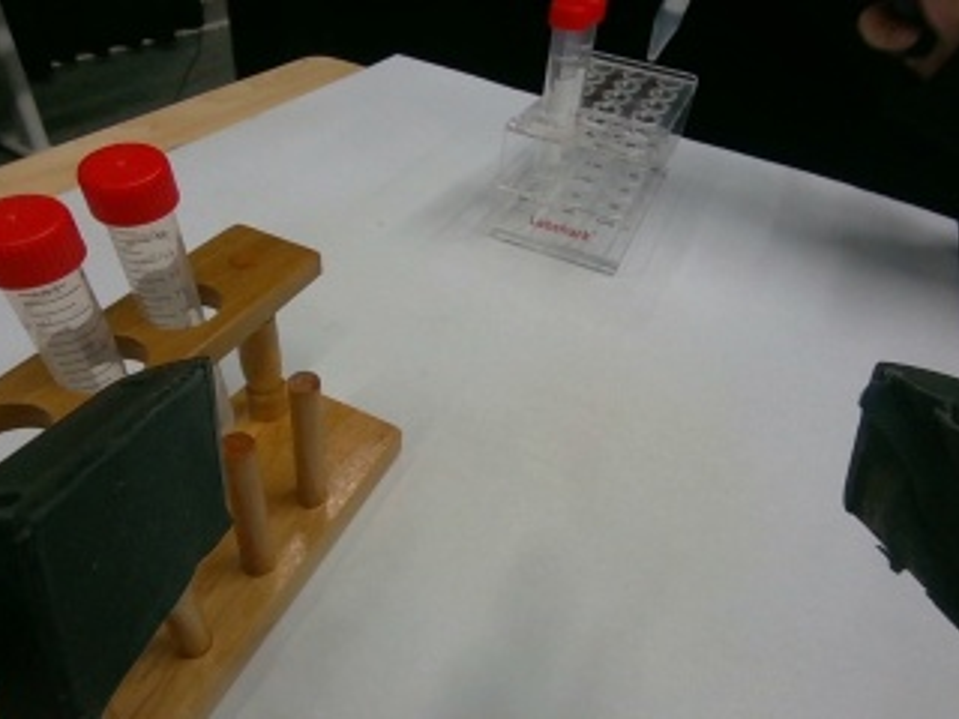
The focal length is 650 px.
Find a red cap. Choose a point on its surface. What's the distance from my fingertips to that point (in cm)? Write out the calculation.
Where the fingertips would meet: at (528, 403), depth ≈ 11.4 cm
Red cap: at (121, 172), depth ≈ 15.2 cm
Ahead = object depth - fingertip depth = 15.2 - 11.4 = 3.8 cm
Right of the fingertips ≈ -9.3 cm
Down from the fingertips ≈ -5.2 cm
Total distance = sqrt(ahead^2 + right^2 + down^2) = sqrt(3.8^2 + (-9.3)^2 + (-5.2)^2) = 11.3 cm
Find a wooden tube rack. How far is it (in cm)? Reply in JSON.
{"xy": [256, 268], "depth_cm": 20.7}
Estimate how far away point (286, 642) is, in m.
0.205
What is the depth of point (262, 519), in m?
0.189
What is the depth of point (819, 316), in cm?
36.9
